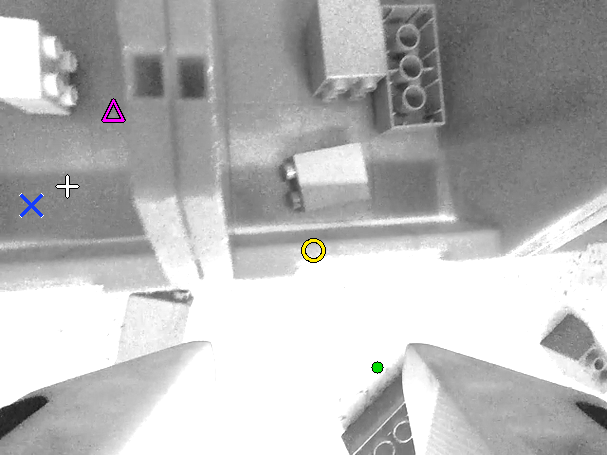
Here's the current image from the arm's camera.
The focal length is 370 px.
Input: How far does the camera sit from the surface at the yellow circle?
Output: 16.1 cm
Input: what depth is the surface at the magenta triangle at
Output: 18.9 cm
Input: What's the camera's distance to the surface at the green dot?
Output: 23.0 cm
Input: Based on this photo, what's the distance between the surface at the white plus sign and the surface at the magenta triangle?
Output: 4.5 cm
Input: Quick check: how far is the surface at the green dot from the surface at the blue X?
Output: 21.3 cm
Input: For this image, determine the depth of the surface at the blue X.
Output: 18.4 cm
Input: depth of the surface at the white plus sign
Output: 18.7 cm
